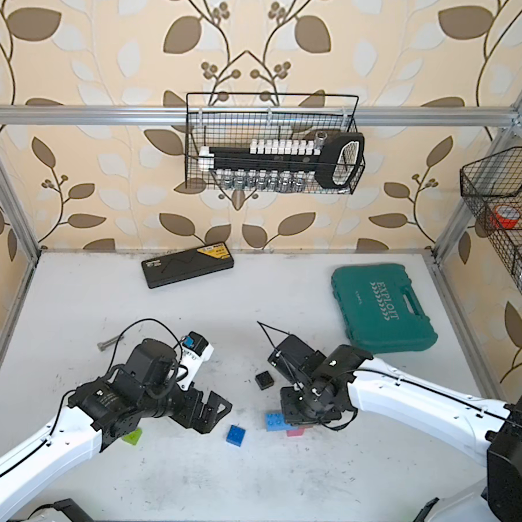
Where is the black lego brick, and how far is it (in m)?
(263, 381), 0.950 m
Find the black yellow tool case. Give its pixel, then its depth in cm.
(169, 267), 116.9 cm
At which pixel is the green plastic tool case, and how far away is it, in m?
(380, 306), 1.040 m
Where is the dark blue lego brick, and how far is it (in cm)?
(234, 435), 87.8 cm
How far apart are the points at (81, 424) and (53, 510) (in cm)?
22.0
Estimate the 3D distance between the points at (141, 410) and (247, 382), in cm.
41.7
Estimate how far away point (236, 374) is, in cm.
98.5
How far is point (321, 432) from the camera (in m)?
0.901
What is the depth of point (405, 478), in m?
0.848
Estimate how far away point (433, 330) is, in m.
1.008
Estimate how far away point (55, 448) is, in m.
0.503
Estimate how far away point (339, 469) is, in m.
0.854
